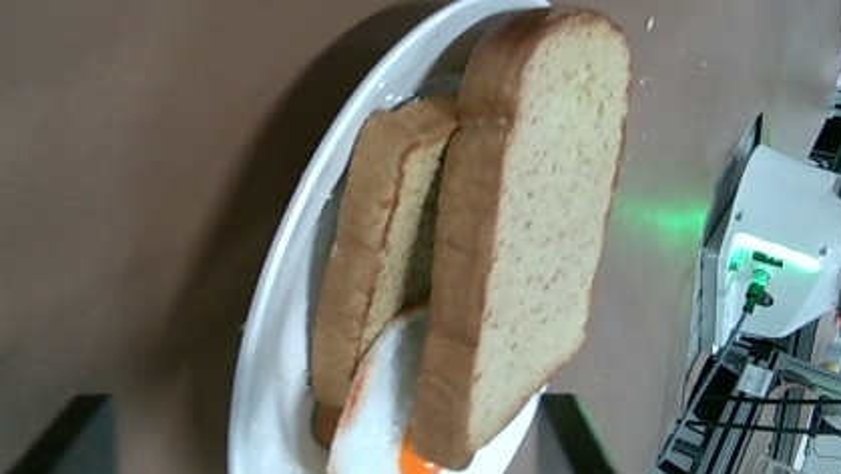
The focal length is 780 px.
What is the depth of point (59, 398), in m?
0.18
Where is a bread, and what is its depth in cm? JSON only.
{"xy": [532, 161], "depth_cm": 22.8}
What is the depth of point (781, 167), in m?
0.72
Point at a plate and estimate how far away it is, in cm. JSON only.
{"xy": [273, 454], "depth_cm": 21.7}
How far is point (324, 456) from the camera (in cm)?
23.1
